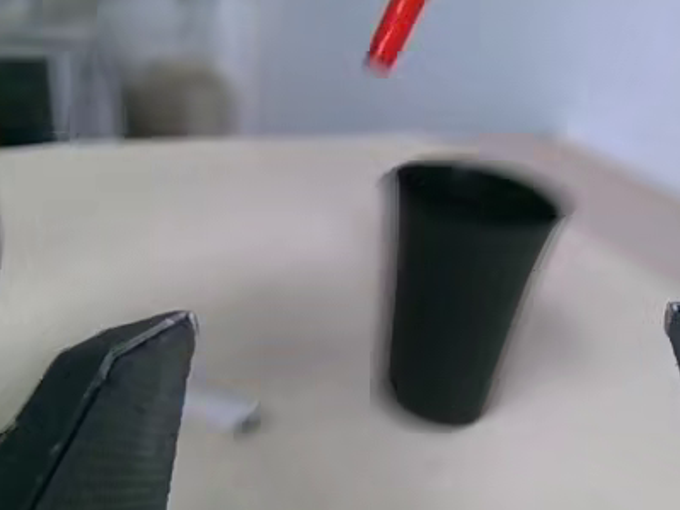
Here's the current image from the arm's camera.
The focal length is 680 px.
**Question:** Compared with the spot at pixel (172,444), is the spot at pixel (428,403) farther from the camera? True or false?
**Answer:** true

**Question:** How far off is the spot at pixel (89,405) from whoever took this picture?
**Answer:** 6.7 centimeters

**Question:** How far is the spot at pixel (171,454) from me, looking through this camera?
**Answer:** 9.1 centimeters

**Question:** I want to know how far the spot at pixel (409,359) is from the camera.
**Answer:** 29.7 centimeters

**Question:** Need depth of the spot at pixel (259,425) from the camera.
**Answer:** 30.8 centimeters

